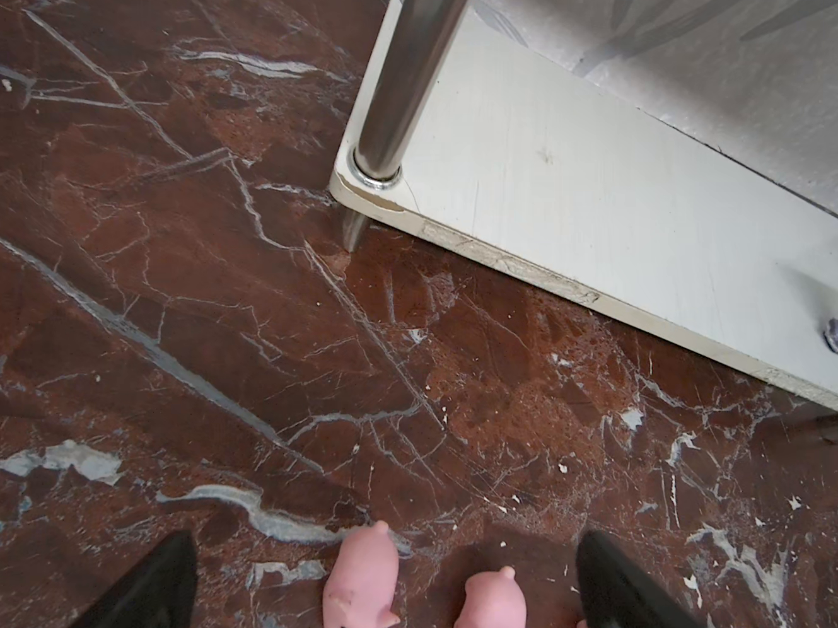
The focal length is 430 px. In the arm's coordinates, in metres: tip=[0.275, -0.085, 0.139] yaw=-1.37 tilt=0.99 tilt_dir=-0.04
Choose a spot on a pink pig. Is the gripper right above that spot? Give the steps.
Pink pig: pixel (491, 624)
Spot straight below the gripper: (290, 559)
Error right in the image ~ 0.091 m
Error up in the image ~ -0.027 m
Image right, in the arm's axes = (cos(yaw), sin(yaw)) = (cos(-1.37), sin(-1.37)) = (0.199, -0.980)
Image up, in the arm's axes = (-sin(yaw), cos(yaw)) = (0.980, 0.199)
Move = error right * image right + error up * image up = 0.091 * (0.199, -0.980) + (-0.027) * (0.980, 0.199) = (-0.008, -0.095) m
Target = tip + move = (0.275, -0.085) + (-0.008, -0.095) = (0.267, -0.180) m
Distance to move = sqrt((-0.008)**2 + (-0.095)**2) = 0.095 m
Lined up (within 0.02 m)? 0.095 >= 0.02, so no
